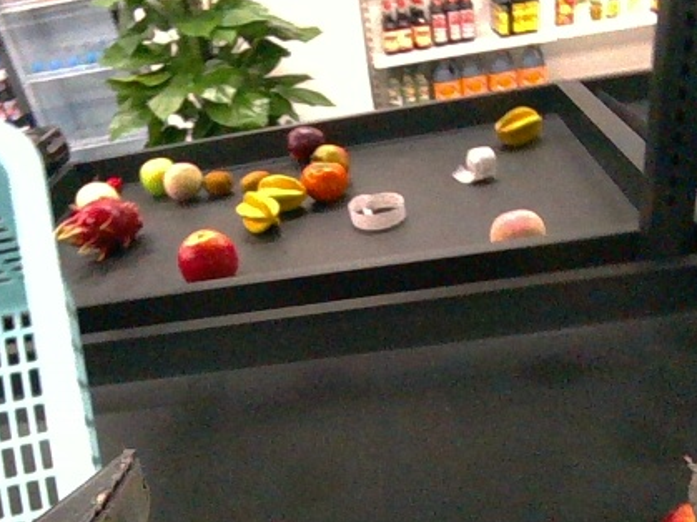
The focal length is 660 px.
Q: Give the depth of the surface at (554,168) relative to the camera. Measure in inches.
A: 47.6 inches
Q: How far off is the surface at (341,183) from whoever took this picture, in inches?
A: 49.6 inches
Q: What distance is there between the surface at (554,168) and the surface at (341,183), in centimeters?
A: 38.8 centimeters
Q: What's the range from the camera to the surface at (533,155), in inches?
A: 50.4 inches
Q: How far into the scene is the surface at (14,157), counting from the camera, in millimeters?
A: 329 millimeters
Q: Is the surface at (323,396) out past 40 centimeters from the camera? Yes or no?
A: yes
